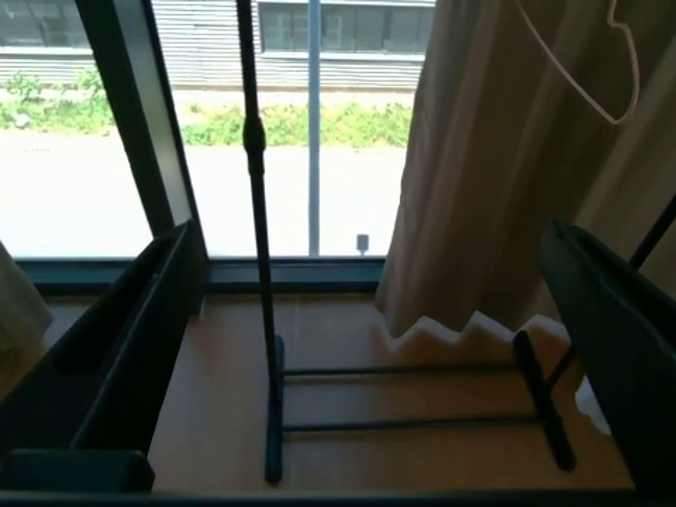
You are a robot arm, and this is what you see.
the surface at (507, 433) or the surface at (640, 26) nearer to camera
The surface at (640, 26)
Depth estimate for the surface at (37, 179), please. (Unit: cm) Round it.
126 cm
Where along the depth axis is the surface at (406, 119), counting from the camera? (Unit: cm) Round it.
119 cm
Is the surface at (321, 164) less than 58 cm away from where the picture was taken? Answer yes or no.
No
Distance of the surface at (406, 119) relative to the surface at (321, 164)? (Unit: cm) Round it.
26 cm
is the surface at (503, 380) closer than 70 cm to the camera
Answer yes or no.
No
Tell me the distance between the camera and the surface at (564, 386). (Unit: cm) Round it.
137 cm
